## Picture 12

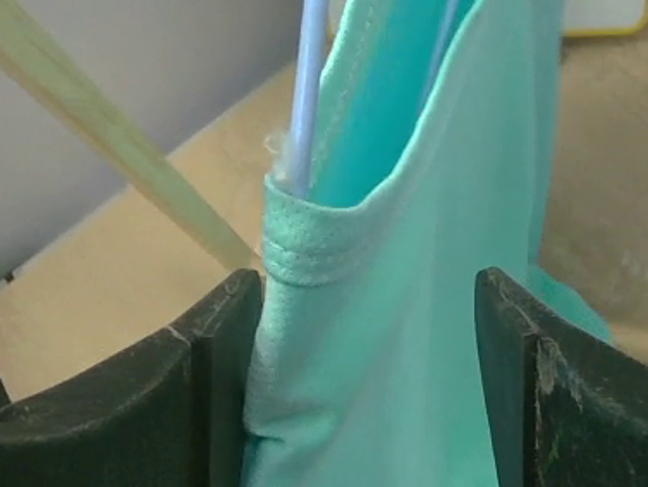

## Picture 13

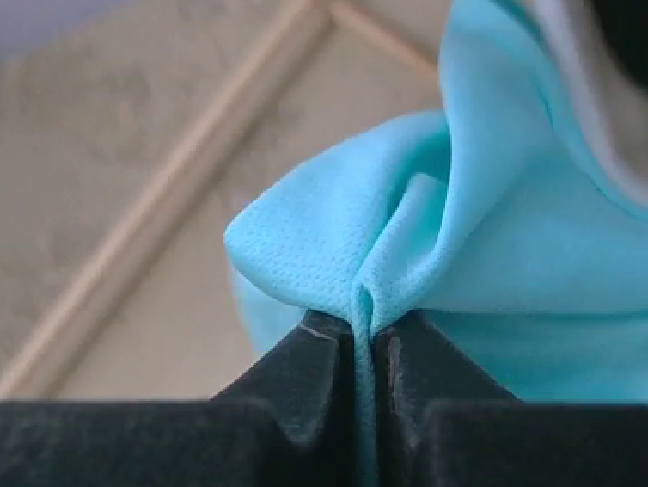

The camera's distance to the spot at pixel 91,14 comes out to 0.692 m.
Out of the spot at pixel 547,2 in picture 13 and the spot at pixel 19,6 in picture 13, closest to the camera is the spot at pixel 547,2 in picture 13.
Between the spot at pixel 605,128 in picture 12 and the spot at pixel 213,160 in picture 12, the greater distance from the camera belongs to the spot at pixel 213,160 in picture 12.
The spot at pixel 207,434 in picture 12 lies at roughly 0.105 m from the camera.
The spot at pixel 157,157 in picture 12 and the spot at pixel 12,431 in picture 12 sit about 0.353 m from each other.
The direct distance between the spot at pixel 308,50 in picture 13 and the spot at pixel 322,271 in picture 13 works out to 0.444 m.
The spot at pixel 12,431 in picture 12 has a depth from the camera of 0.064 m.
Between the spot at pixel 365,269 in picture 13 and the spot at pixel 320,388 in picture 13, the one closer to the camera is the spot at pixel 320,388 in picture 13.
